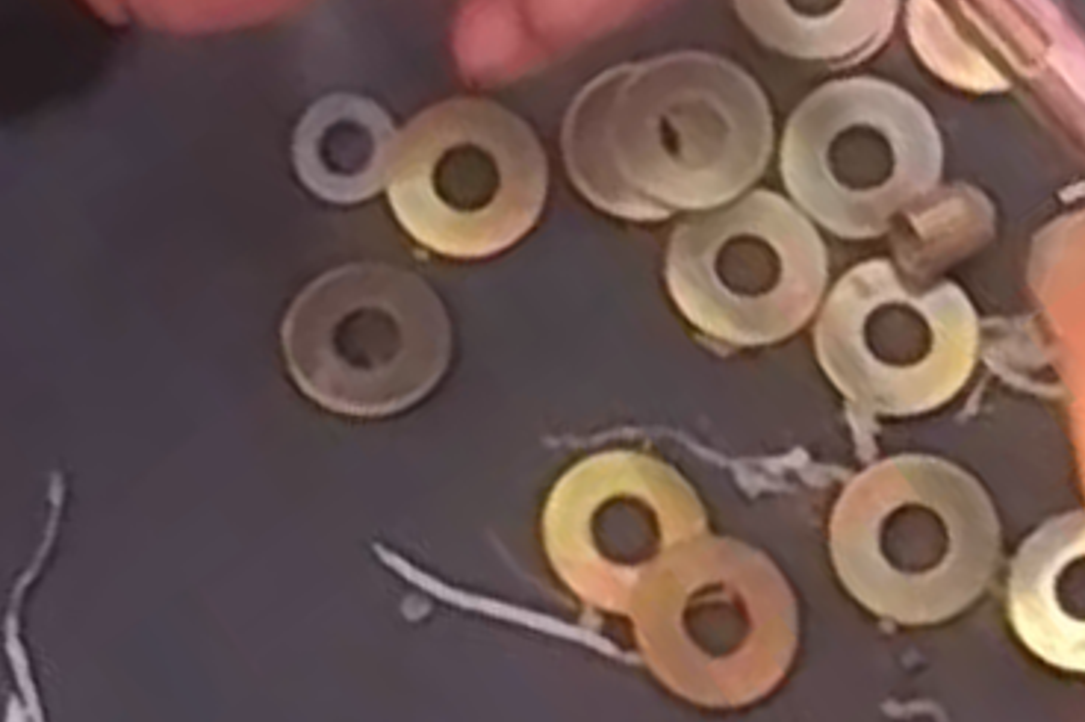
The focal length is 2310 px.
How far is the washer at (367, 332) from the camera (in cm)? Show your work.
Endpoints: (278, 342), (456, 342)
True size: about 2.6 cm
Size in the image = 456 - 278 = 178 px
Distance = focal length * true size / size in the image = 2310 * 2.6 / 178 = 33.7 cm
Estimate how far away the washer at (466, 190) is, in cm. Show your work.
Endpoints: (466, 96), (466, 264)
True size: about 2.6 cm
Size in the image = 264 - 96 = 168 px
Distance = focal length * true size / size in the image = 2310 * 2.6 / 168 = 35.8 cm
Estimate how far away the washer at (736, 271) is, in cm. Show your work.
Endpoints: (662, 271), (831, 271)
True size: about 2.6 cm
Size in the image = 831 - 662 = 169 px
Distance = focal length * true size / size in the image = 2310 * 2.6 / 169 = 35.5 cm
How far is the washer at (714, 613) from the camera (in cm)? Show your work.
Endpoints: (714, 533), (714, 715)
True size: about 2.6 cm
Size in the image = 715 - 533 = 182 px
Distance = focal length * true size / size in the image = 2310 * 2.6 / 182 = 33.0 cm
